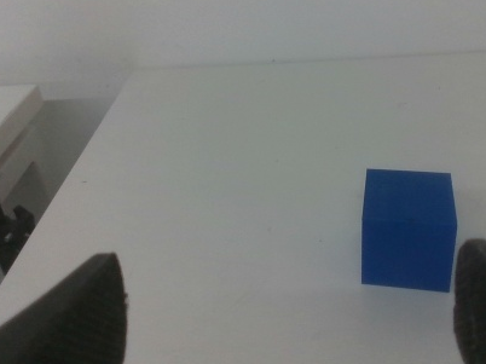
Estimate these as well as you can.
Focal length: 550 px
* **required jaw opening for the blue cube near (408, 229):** 5.0 centimeters
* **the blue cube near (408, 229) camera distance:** 30.2 centimeters
